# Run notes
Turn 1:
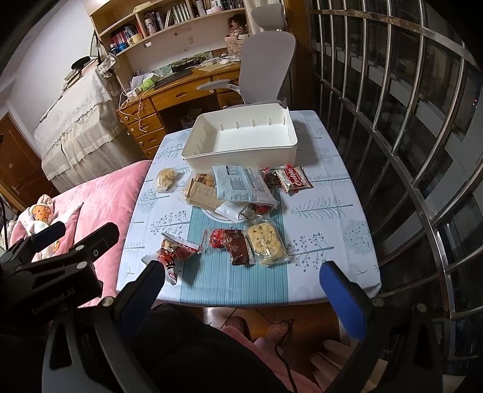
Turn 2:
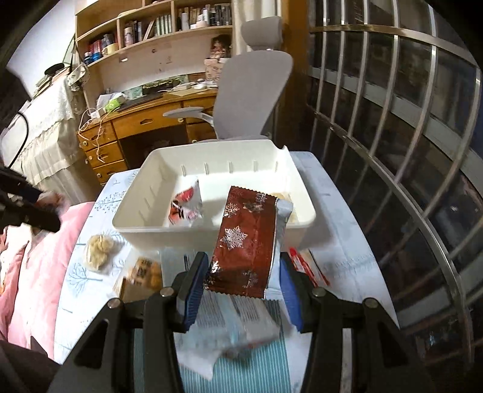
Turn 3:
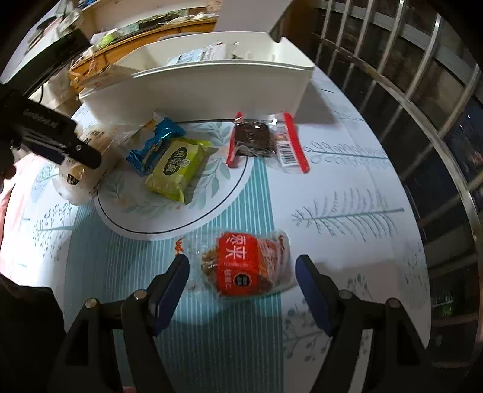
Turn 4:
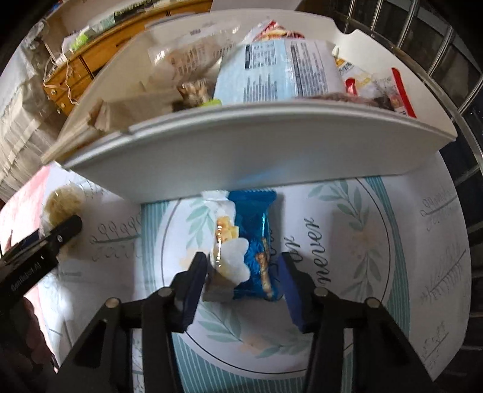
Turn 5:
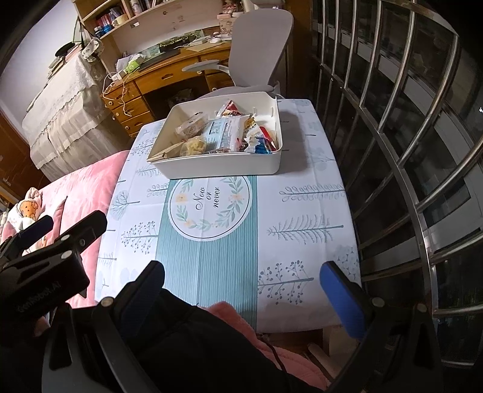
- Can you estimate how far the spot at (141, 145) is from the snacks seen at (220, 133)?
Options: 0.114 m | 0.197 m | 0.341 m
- 0.341 m
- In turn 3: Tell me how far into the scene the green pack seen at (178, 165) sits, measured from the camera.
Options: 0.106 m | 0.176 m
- 0.176 m
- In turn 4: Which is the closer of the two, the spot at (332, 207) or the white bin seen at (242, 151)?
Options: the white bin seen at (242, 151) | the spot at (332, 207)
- the white bin seen at (242, 151)
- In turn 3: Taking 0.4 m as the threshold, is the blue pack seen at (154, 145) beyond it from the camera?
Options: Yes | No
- No
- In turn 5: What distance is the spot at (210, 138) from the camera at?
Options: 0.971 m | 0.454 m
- 0.454 m
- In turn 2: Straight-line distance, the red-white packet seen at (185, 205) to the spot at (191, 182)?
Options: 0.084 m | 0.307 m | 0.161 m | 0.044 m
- 0.161 m
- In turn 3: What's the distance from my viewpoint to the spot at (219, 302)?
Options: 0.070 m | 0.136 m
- 0.136 m
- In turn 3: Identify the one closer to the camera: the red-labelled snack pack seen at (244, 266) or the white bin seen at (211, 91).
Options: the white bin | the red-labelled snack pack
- the red-labelled snack pack
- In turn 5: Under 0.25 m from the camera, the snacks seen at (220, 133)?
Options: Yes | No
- No
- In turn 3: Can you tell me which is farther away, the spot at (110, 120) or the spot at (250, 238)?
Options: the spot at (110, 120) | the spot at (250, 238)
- the spot at (110, 120)
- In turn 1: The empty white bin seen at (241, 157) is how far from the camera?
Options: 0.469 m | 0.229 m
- 0.469 m
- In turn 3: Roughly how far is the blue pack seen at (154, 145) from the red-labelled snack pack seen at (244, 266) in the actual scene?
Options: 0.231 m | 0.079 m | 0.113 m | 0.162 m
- 0.162 m
